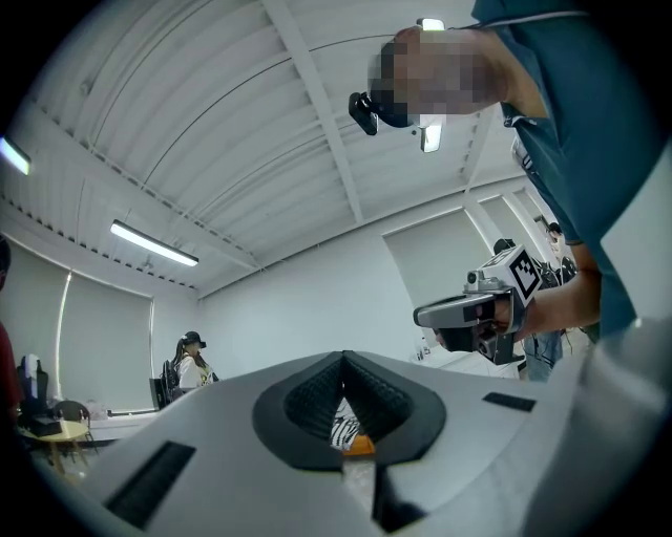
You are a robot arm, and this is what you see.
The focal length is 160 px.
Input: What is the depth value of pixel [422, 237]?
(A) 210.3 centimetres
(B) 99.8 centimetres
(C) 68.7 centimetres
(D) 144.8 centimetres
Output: (A) 210.3 centimetres
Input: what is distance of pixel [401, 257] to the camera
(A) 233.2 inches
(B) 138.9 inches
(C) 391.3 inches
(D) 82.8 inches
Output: (D) 82.8 inches
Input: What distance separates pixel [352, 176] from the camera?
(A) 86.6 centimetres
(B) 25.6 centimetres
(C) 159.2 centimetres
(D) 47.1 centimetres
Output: (C) 159.2 centimetres
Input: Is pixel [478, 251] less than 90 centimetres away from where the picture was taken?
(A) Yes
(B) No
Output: (B) No
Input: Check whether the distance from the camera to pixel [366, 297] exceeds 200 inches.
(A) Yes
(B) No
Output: (B) No
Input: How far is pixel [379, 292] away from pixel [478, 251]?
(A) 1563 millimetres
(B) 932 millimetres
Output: (A) 1563 millimetres
